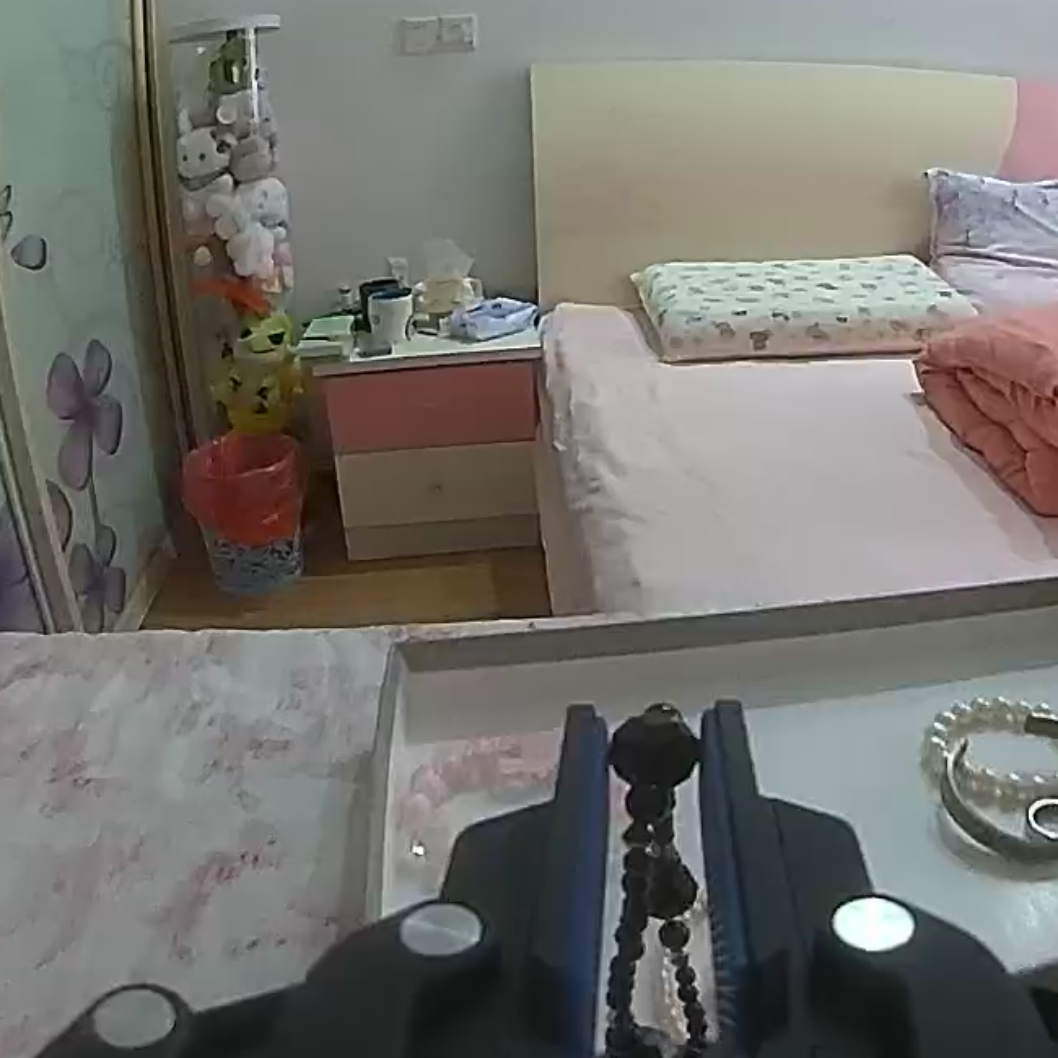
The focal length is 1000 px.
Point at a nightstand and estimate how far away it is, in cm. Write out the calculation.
Location: (427, 425)
Opposite edges: (425, 336), (445, 552)
Size in pixels = √((445 - 425)² + (552 - 336)²) = 217 px
Real size ≈ 46.2 cm
Depth = focal length · real size / size in pixels = 1000 · 46.2 / 217 = 212.9 cm
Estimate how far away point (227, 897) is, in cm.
29.9
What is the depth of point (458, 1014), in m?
0.069
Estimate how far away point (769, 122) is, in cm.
215.5
